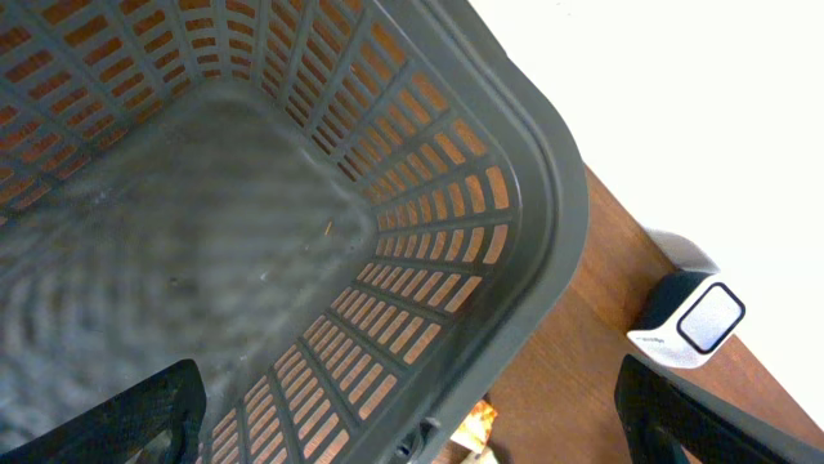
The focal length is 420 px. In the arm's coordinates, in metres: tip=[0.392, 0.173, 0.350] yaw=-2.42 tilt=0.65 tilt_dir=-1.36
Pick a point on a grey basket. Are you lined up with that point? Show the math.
Grey basket: pixel (278, 156)
Spot straight below the gripper: (291, 298)
Offset right in the picture ≈ -0.019 m
Offset up in the picture ≈ 0.139 m
Picture right, in the arm's axes = (cos(yaw), sin(yaw)) = (cos(-2.42), sin(-2.42)) = (-0.751, -0.661)
Picture up, in the arm's axes = (-sin(yaw), cos(yaw)) = (0.661, -0.751)
Move = offset right × picture right + offset up × picture up = -0.019 × (-0.751, -0.661) + 0.139 × (0.661, -0.751) = (0.106, -0.092) m
Goal = tip + move = (0.392, 0.173) + (0.106, -0.092) = (0.498, 0.081) m
Length of the move = √(0.106² + (-0.092)²) = 0.140 m
Lined up (within 0.02 m)? 0.140 ≥ 0.02, so no
